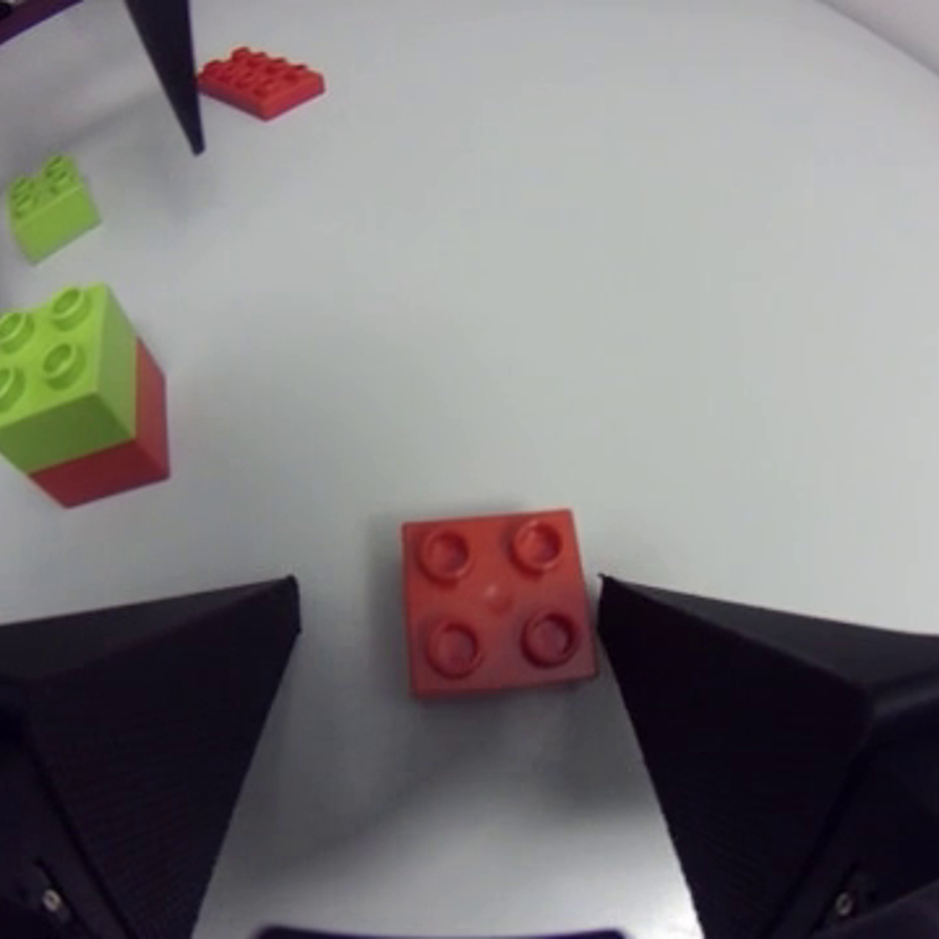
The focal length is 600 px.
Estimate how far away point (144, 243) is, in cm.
17.4
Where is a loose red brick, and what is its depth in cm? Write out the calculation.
Position in the image: (499, 601)
Edges: (404, 612), (589, 593)
Span in pixels = √((589 - 404)² + (612 - 593)²) = 186 px
Physical span ≈ 3.2 cm
Distance = focal length · physical span / span in pixels = 600 · 3.2 / 186 = 10.3 cm
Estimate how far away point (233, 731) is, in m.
0.09
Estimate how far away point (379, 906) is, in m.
0.09
